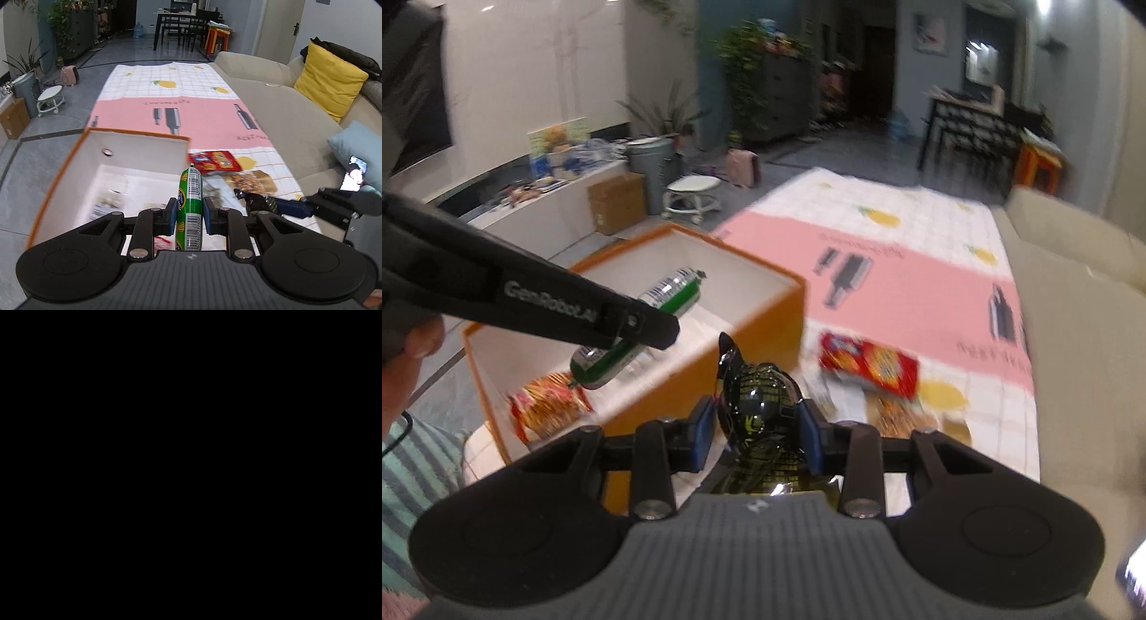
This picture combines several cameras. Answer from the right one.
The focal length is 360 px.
[request] Guess how far the point at (1051,443) is from the lens. No need to be exact.
[reply] 30 cm.
[request] Could you estimate how much farther the point at (906,65) is from the camera than the point at (470,394)? No need to be exact.
[reply] 271 cm.
[request] For this image, determine the depth of the shiny black-and-yellow foil packet at (758,406). No need to be exact.
[reply] 13 cm.
[request] What's the distance to the point at (687,390) from the camera position? No need to be exact.
[reply] 26 cm.
